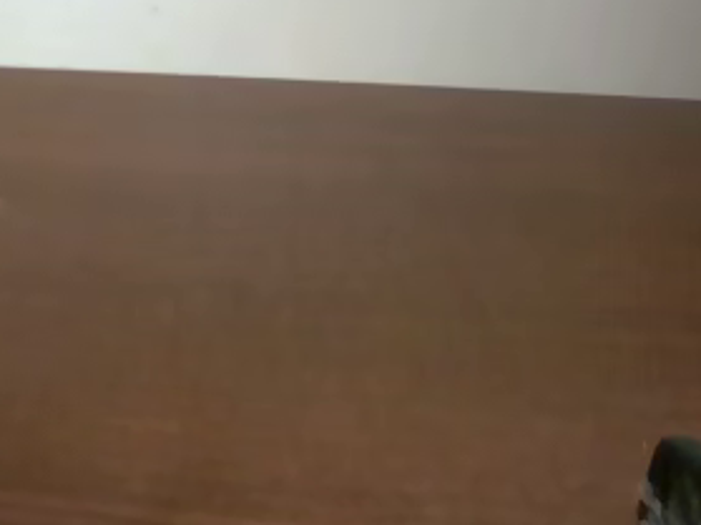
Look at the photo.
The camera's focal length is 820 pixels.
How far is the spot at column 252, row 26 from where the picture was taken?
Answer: About 58.9 cm
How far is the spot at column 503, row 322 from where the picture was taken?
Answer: About 40.2 cm
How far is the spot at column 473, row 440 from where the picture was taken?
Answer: About 33.8 cm
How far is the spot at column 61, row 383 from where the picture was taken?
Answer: About 33.6 cm
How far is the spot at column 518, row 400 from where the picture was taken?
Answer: About 36.0 cm
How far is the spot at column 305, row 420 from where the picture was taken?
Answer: About 33.6 cm
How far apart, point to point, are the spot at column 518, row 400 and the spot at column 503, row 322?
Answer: About 5.1 cm
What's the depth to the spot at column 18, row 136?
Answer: About 50.6 cm
